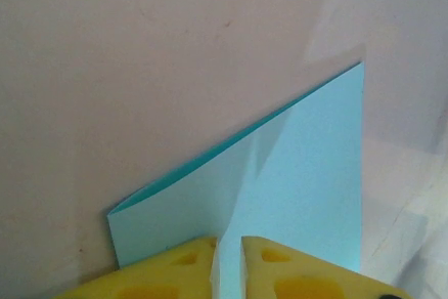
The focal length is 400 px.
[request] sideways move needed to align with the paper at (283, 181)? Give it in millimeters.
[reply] Right: 16 millimeters
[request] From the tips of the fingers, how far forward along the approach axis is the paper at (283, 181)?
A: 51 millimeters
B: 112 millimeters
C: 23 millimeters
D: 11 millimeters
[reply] C
